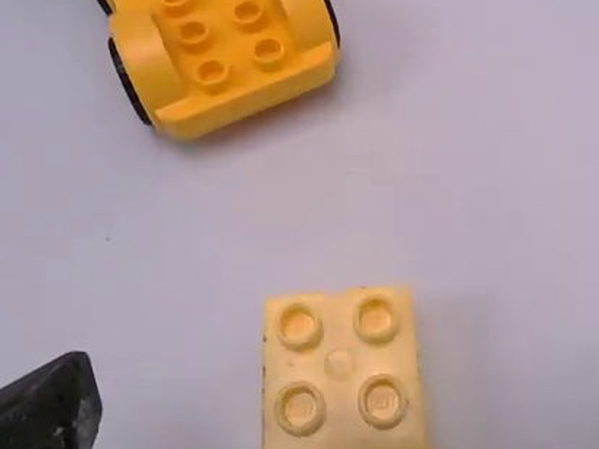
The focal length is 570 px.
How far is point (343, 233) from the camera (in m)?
0.15
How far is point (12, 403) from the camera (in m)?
0.07
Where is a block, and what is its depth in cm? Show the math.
Location: (346, 448)
Edge pixels: (262, 400), (423, 400)
Size in the image = 423 - 262 = 161 px
Actual size ~ 3.1 cm
Depth = focal length * actual size / size in the image = 570 * 3.1 / 161 = 11.0 cm
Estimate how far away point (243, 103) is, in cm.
15.3
